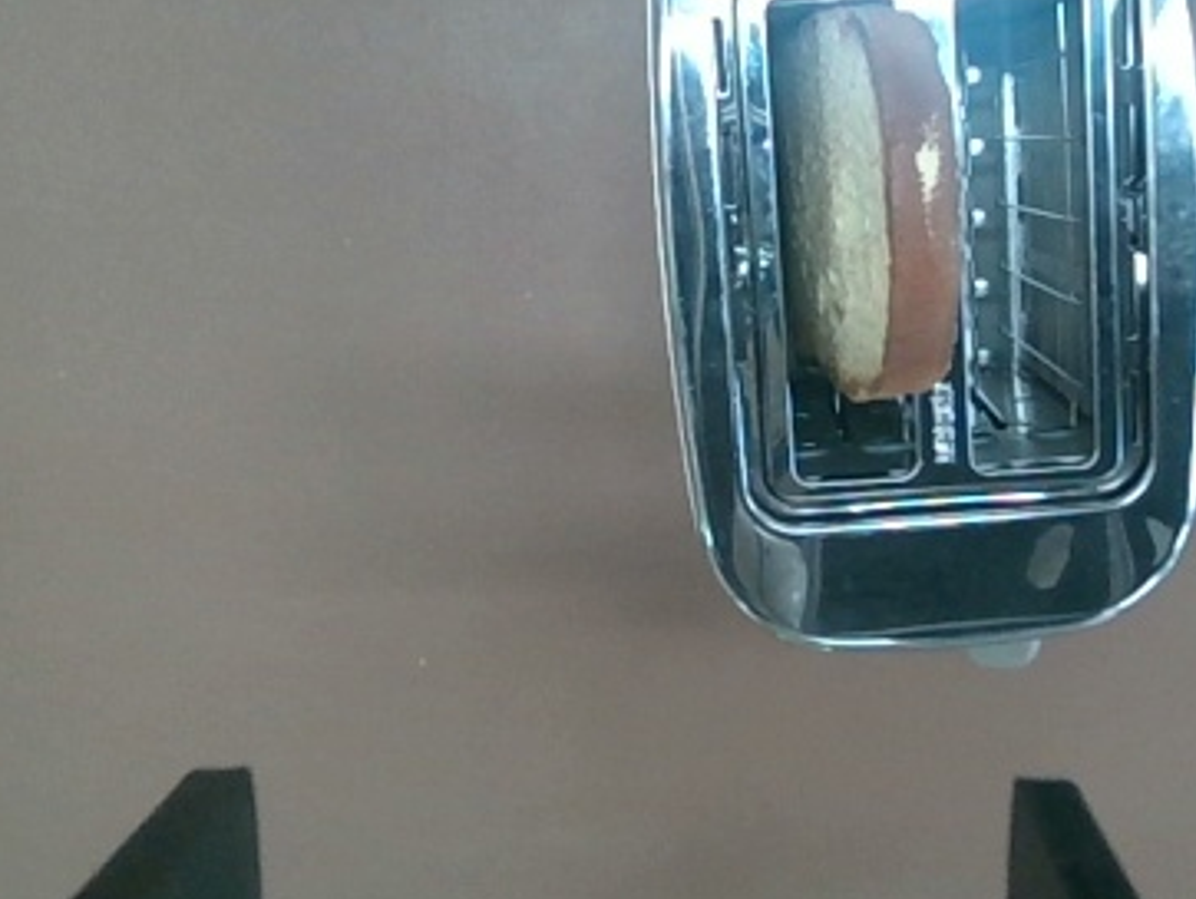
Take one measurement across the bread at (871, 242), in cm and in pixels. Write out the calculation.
True span ≈ 10.0 cm
Endpoints: (858, 6), (881, 399)
Apparent span = √((881 − 858)² + (399 − 6)²) = 394 px
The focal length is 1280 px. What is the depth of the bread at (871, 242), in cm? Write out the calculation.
Distance = focal length × true span ÷ apparent span = 1280 × 10.0 ÷ 394 = 32.5 cm
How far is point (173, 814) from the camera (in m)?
0.137
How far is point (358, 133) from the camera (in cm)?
54.0
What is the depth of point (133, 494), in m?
0.565
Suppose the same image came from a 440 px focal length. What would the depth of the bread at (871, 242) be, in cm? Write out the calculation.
Distance = focal length × true span ÷ apparent span = 440 × 10.0 ÷ 394 = 11.2 cm
